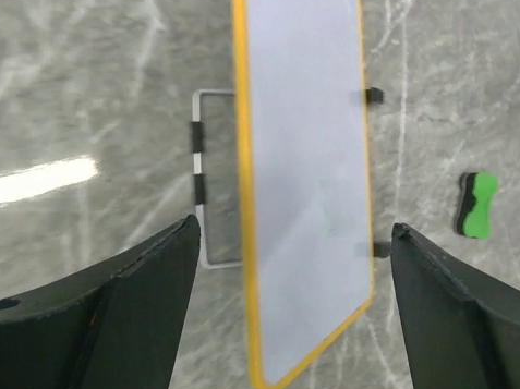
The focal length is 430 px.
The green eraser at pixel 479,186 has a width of 3.3 cm.
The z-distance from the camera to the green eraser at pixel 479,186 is 46.2 cm.
